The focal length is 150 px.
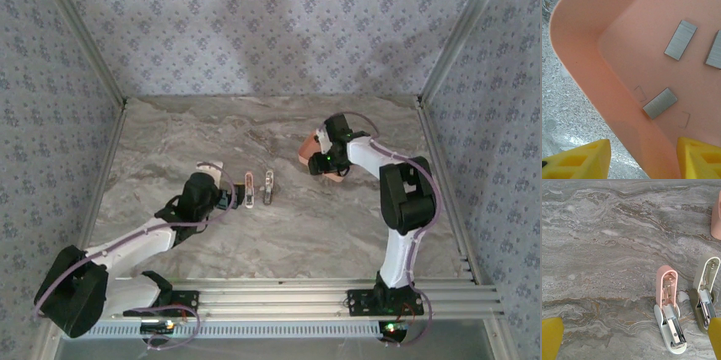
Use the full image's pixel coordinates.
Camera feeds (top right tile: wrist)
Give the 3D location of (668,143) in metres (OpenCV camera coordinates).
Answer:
(0.029, 0.043, 0.113)

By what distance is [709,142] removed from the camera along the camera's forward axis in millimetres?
106

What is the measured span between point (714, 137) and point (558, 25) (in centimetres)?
12.9

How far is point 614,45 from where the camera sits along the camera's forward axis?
0.396 feet

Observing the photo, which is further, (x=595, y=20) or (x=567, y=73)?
(x=567, y=73)

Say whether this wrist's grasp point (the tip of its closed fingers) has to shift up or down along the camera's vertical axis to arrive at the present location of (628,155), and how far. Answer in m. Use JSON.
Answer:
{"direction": "down", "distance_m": 0.022}

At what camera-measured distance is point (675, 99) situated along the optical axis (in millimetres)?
107

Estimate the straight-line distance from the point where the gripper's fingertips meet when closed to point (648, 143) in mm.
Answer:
6

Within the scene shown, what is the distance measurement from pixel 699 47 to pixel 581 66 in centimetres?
8.3

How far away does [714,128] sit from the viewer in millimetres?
105

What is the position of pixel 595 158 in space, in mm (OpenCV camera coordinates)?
(-17, 32, 69)

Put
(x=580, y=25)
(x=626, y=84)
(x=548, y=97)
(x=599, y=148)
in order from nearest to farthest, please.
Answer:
(x=599, y=148), (x=580, y=25), (x=626, y=84), (x=548, y=97)

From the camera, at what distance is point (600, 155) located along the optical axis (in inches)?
2.96

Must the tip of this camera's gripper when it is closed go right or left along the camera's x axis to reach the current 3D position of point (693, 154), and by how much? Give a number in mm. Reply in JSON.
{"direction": "right", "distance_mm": 21}

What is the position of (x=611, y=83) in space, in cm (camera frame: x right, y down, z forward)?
(-1.4, -0.4, 11.0)

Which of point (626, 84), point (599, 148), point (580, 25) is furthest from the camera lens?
point (626, 84)

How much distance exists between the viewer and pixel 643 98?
0.384 ft

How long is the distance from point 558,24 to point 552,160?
7.2 centimetres

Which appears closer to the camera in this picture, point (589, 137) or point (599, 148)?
point (599, 148)

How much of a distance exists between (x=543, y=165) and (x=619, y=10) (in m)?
0.11

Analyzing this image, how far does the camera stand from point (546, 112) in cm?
14.5

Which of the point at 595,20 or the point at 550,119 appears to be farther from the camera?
the point at 550,119

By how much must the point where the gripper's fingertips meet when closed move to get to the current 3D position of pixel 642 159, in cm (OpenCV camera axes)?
(-0.1, 0.6, -0.8)

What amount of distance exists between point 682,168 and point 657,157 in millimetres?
18

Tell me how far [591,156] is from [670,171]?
5.9 centimetres

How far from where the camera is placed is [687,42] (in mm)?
101

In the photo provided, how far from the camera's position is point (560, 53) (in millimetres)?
86
